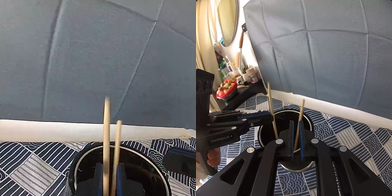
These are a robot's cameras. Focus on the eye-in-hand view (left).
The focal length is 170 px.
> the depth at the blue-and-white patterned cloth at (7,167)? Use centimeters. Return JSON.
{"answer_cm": 26.4}
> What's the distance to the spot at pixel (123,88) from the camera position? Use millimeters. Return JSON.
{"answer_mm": 412}
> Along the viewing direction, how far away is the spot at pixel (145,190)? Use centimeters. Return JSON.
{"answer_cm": 16.9}
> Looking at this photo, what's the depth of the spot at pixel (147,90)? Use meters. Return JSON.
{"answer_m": 0.436}
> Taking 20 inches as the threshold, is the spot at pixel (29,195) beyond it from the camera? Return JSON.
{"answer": false}
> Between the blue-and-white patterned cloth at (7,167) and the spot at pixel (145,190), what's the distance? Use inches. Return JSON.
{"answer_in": 10.0}
